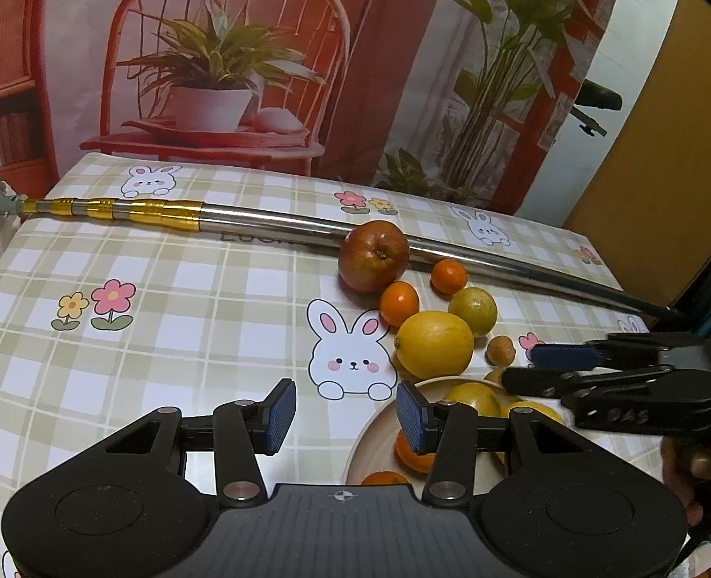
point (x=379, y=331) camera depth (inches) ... 11.7
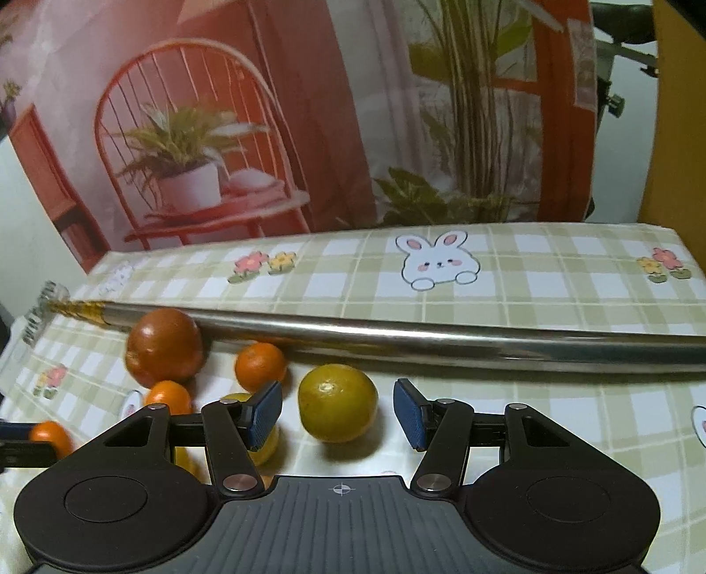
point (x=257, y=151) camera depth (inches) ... 19.3
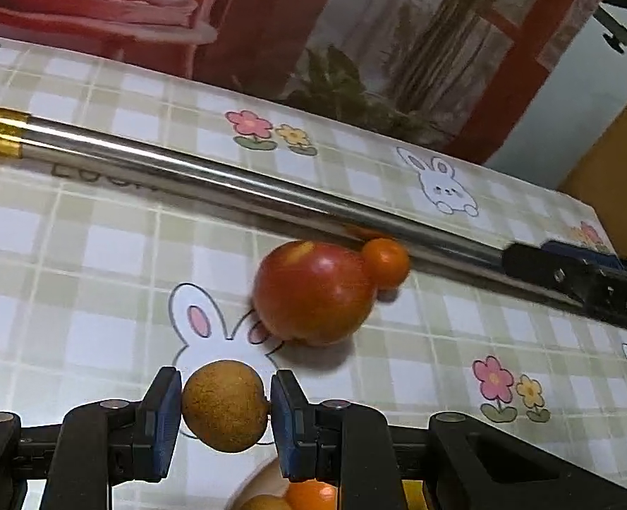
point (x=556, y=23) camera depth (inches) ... 26.1
